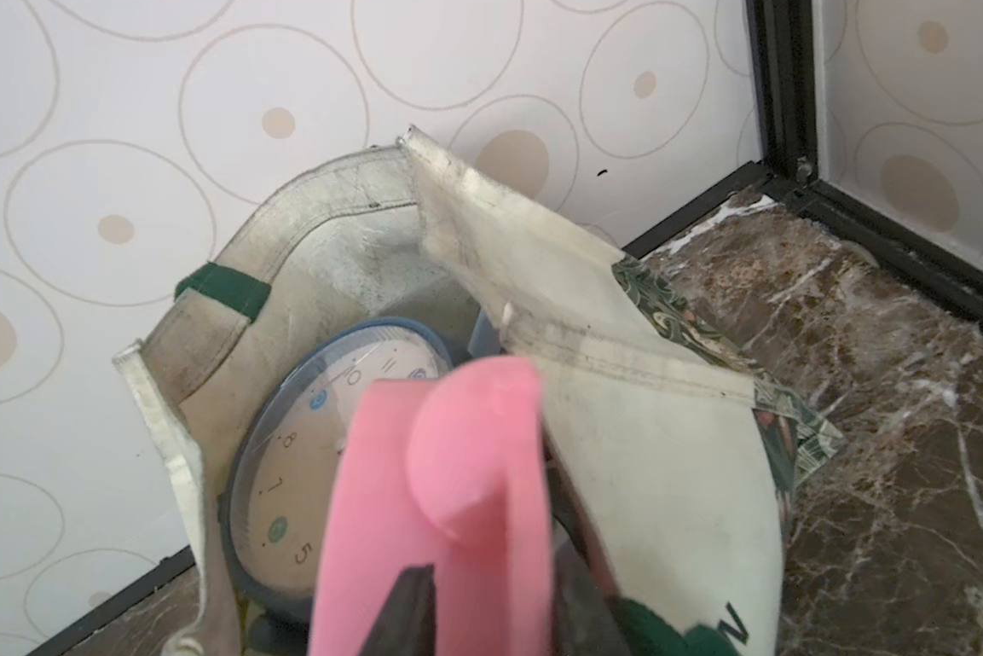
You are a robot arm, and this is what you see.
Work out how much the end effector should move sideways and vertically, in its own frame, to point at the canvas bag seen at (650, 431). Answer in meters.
0.054 to the right; 0.048 down

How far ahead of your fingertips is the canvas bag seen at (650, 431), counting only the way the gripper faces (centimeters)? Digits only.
9.1

